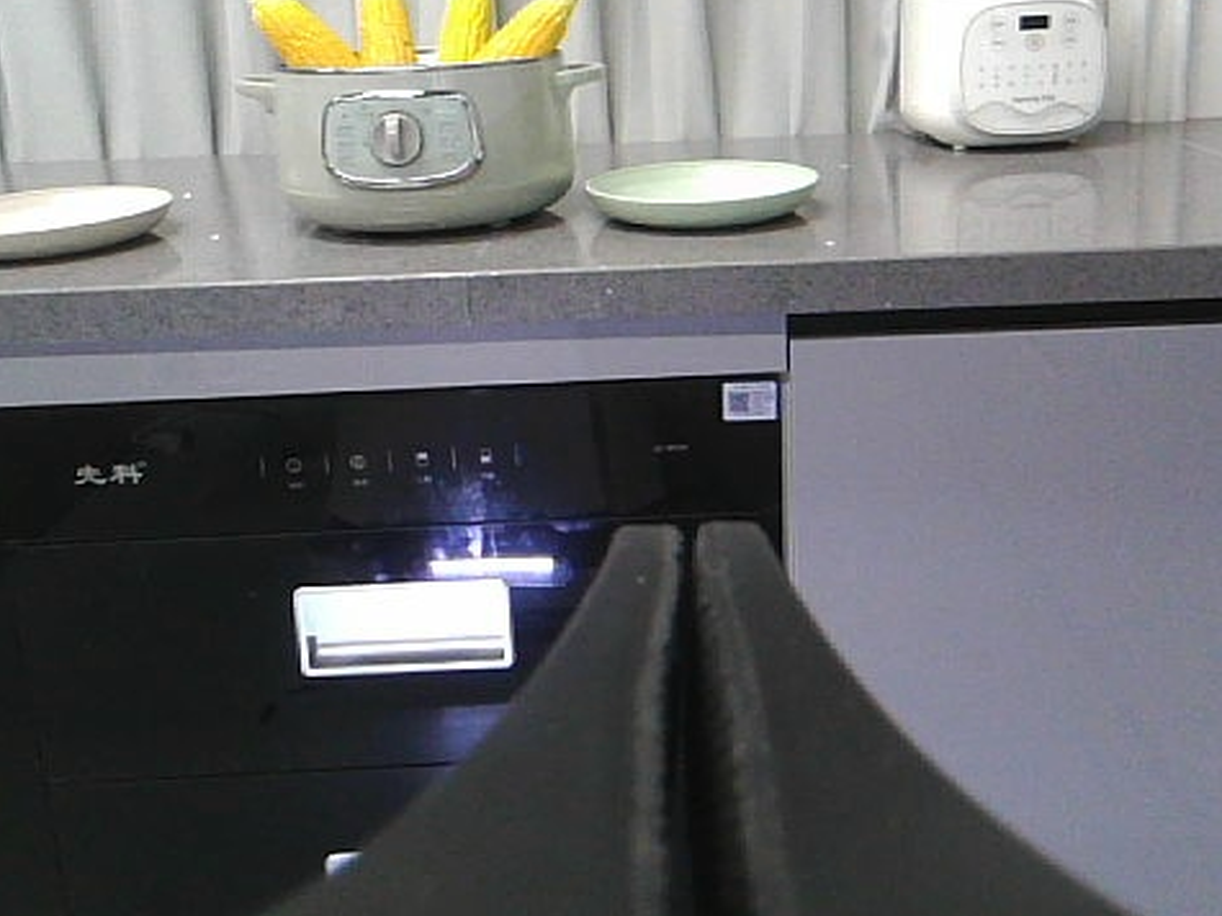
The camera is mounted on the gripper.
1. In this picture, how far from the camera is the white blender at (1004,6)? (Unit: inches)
50.5 inches
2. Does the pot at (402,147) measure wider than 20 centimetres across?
no
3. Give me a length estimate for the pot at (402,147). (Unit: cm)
23.4 centimetres
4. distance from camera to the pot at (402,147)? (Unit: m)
0.960 metres
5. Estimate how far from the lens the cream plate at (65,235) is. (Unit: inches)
38.5 inches
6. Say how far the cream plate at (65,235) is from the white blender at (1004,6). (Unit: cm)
88.2 centimetres
